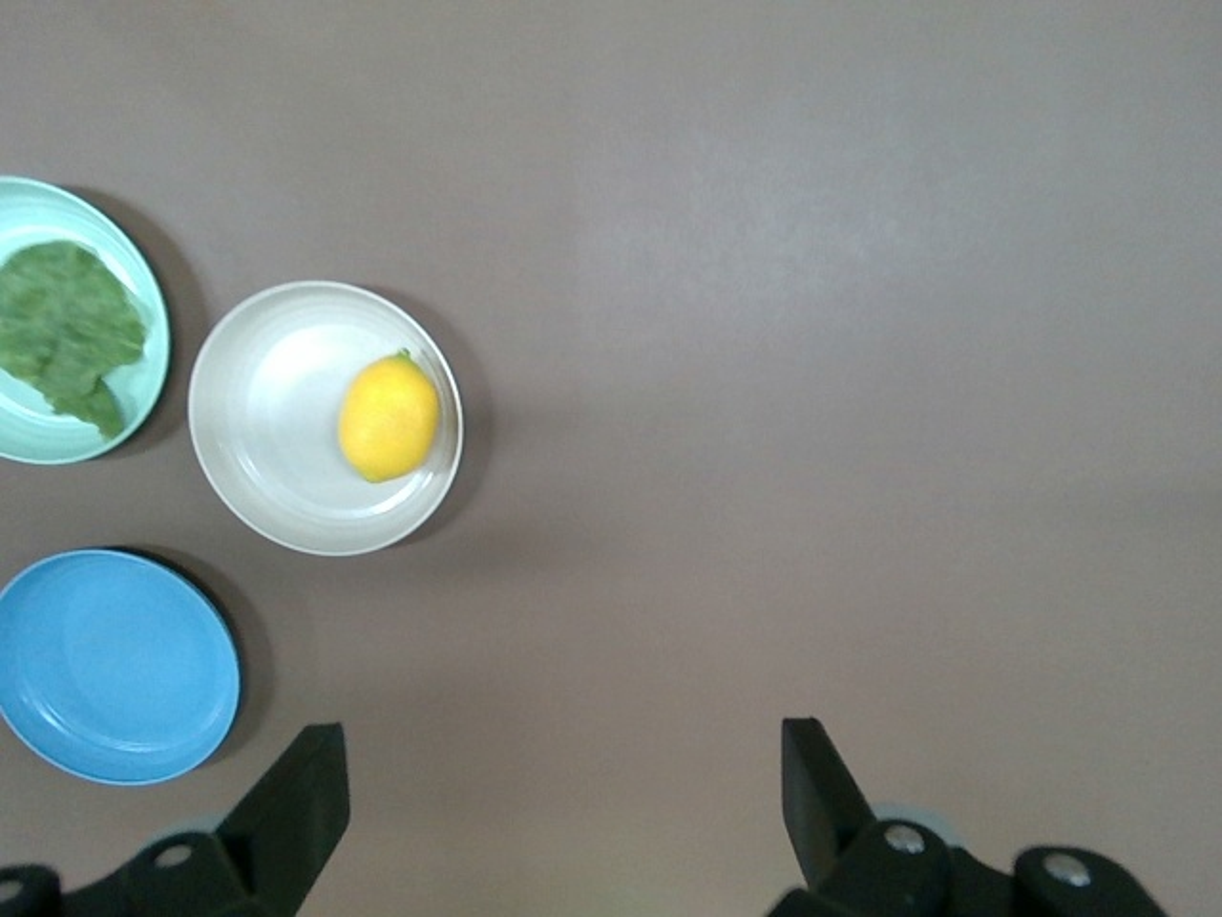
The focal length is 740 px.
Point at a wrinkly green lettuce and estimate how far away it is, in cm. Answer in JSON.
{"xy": [69, 319], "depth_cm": 52.4}
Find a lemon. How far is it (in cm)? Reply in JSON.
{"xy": [392, 405], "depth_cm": 48.7}
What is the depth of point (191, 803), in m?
0.624
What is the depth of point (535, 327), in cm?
53.6
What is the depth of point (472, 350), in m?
0.540
